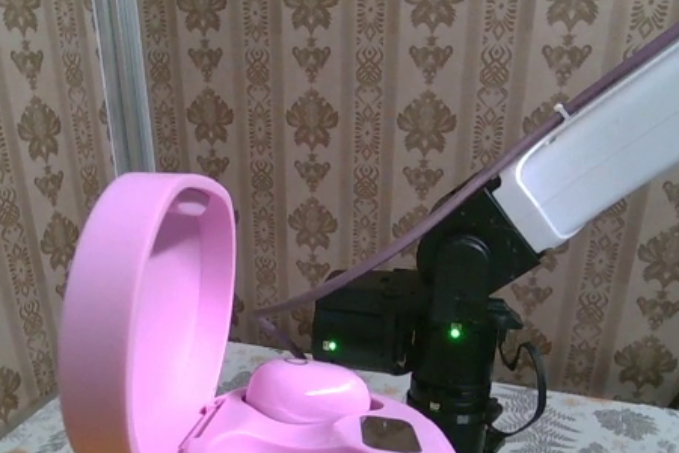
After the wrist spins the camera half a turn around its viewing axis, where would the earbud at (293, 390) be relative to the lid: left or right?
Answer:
left
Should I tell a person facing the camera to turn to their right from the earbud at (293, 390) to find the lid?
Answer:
yes
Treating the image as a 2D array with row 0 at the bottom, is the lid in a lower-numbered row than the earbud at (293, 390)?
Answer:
no
